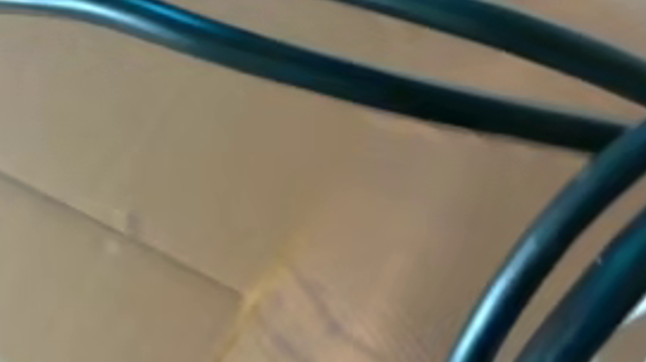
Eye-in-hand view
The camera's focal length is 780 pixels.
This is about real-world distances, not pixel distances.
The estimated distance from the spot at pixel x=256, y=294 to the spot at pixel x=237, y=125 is 21.2 centimetres.
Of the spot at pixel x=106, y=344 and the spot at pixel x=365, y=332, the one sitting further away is the spot at pixel x=106, y=344.
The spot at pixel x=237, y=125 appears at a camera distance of 95.5 centimetres.
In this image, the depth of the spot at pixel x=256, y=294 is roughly 98.3 centimetres.
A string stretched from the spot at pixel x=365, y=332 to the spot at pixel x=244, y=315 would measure 39.4 centimetres.
